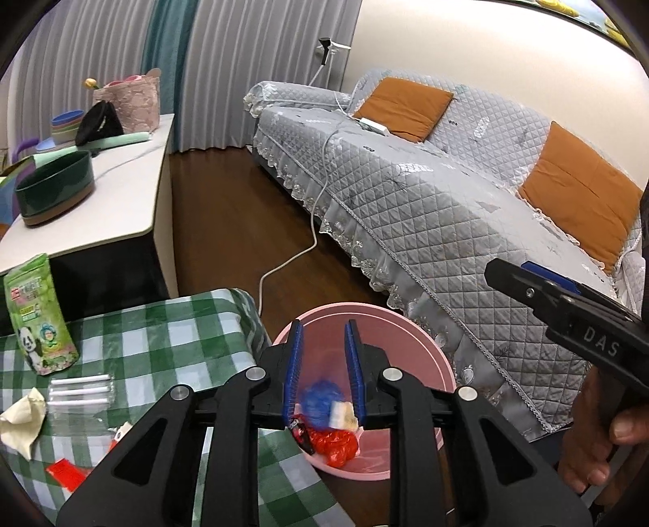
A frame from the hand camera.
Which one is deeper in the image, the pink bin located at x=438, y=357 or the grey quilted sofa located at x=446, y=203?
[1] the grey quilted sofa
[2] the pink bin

[1]

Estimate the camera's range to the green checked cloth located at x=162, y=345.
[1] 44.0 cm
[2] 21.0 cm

[2]

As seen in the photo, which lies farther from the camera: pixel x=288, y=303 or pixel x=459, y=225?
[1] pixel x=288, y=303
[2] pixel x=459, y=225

[1]

